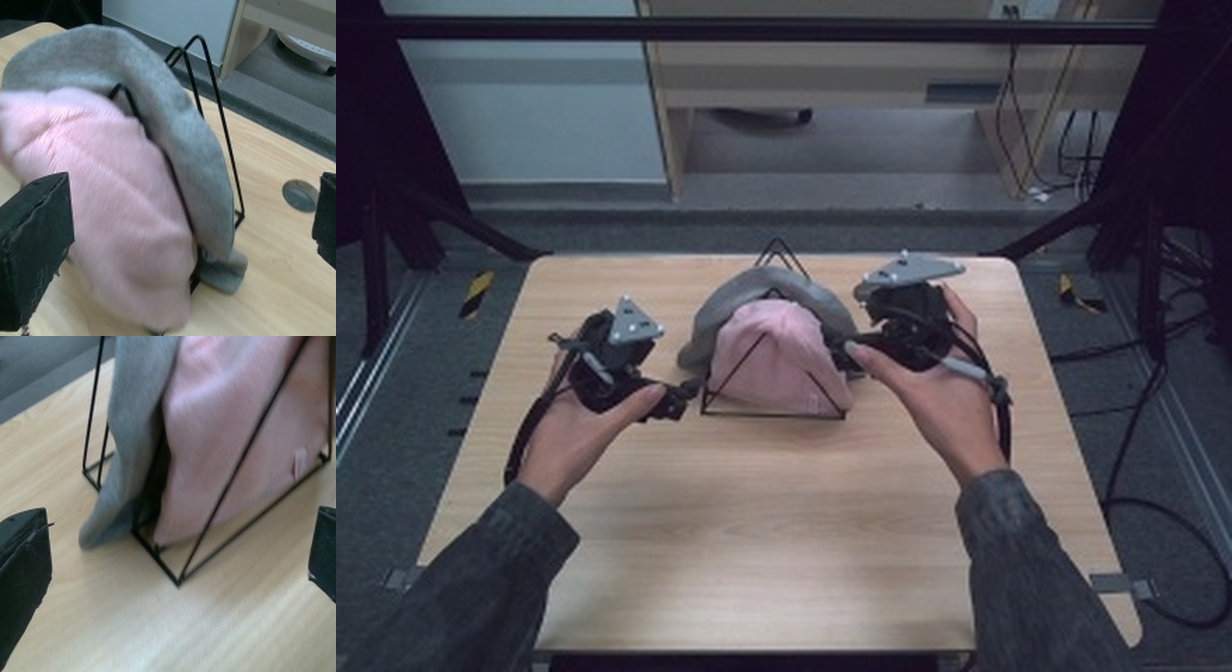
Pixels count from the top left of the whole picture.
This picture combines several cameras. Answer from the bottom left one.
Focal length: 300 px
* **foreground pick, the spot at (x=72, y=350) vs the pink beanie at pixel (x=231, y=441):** the pink beanie at pixel (x=231, y=441)
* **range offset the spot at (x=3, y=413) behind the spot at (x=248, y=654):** 108.4 cm
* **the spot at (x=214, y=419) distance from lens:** 15.2 cm
